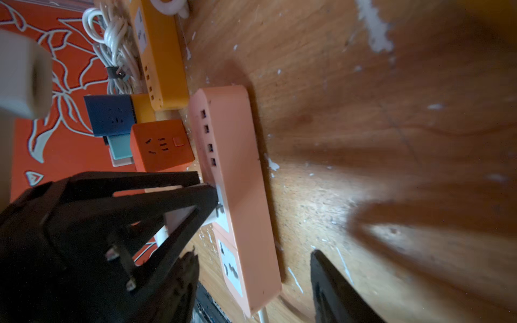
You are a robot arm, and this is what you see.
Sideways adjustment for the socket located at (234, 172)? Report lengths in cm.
1.4 cm to the left.
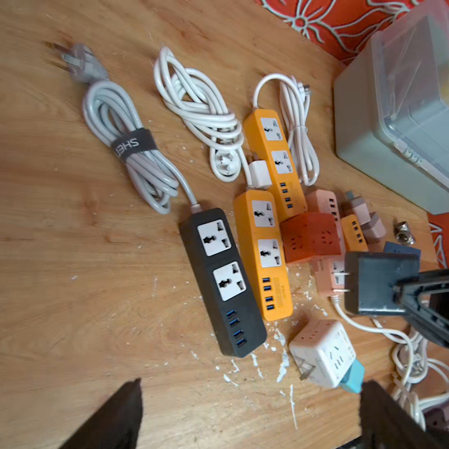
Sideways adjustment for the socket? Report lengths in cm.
2.6 cm to the left.
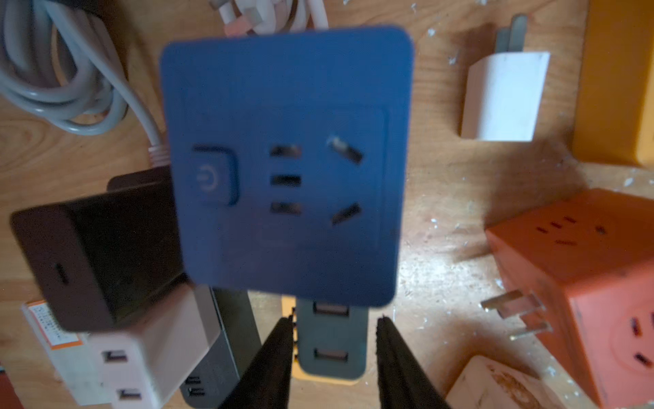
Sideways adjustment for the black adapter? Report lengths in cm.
8.4 cm to the left.
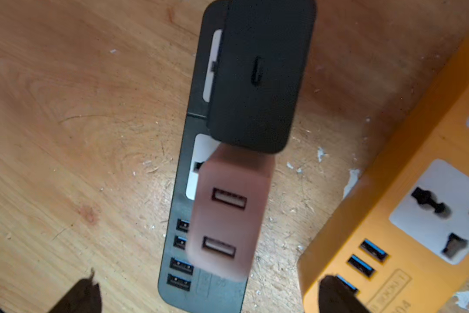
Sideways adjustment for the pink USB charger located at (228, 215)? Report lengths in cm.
0.7 cm to the right.
